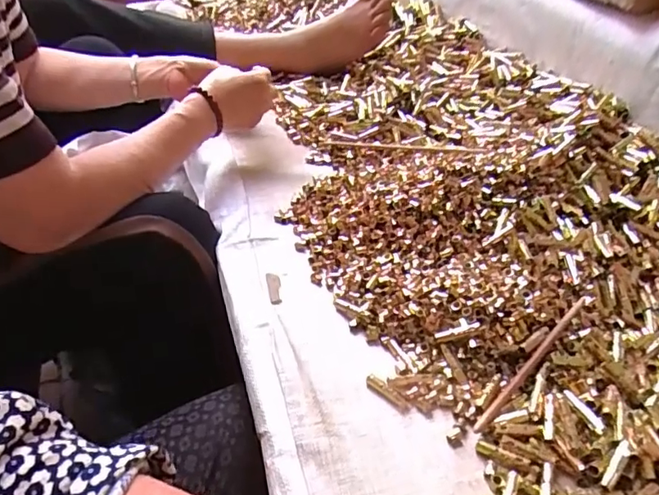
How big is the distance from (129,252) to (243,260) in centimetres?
11.5

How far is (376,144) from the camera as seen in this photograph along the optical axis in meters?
0.78

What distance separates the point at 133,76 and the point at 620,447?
2.459ft

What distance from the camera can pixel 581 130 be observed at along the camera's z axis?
703 mm

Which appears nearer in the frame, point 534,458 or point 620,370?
point 534,458

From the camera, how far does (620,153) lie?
2.267ft

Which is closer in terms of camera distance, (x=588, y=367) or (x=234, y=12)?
(x=588, y=367)

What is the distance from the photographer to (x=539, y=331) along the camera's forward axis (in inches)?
18.89

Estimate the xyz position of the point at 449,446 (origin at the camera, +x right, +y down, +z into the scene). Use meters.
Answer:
(0.093, 0.155, 0.411)

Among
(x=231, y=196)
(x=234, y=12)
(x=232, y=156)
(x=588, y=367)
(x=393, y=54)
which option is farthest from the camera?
(x=234, y=12)

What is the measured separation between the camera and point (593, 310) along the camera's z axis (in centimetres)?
52.0

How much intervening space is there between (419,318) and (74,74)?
633 mm

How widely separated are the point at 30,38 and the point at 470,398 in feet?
2.50

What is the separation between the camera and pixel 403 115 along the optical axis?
84.4 cm

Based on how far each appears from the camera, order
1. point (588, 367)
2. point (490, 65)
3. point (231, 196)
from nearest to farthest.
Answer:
point (588, 367) → point (231, 196) → point (490, 65)

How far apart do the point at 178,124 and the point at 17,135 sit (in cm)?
17.9

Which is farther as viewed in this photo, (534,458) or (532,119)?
(532,119)

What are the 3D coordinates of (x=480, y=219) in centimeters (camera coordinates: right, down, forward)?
(17.4, -3.3, 60.7)

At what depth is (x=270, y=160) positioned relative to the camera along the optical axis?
2.460 ft

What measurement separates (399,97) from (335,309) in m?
0.49

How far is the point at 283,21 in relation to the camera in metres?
1.26

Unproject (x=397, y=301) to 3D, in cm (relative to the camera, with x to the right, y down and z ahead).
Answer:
(6.6, 5.2, 50.8)

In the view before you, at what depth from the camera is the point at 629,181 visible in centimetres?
67.4
